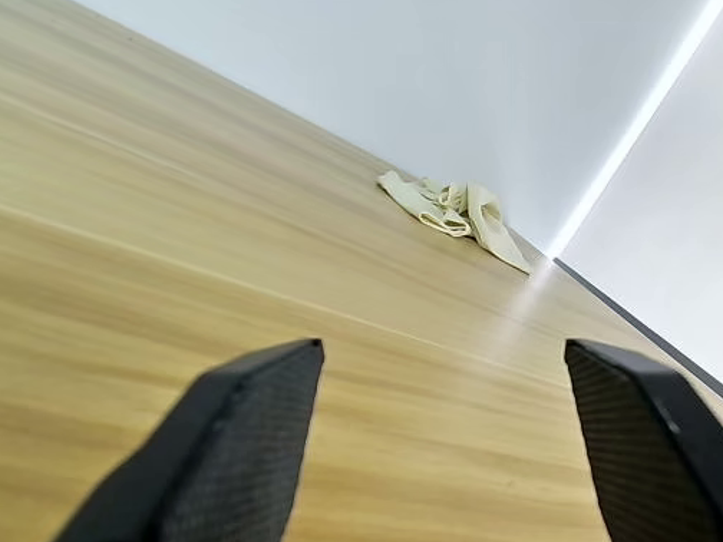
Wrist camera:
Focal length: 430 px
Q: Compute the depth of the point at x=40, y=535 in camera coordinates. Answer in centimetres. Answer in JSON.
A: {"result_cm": 10.9}
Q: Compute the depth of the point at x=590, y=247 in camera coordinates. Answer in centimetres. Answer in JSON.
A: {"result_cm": 84.1}
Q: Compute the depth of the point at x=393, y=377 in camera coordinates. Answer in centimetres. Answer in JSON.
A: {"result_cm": 22.9}
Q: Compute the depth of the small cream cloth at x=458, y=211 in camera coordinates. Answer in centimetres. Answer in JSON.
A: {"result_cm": 68.9}
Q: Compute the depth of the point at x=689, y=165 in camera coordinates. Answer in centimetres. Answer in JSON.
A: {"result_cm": 74.1}
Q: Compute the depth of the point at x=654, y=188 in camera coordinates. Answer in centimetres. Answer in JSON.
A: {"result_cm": 77.4}
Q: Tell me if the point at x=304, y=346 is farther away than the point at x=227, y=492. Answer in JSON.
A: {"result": true}
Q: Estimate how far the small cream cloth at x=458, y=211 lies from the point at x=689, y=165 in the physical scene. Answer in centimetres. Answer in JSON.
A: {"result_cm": 43.6}
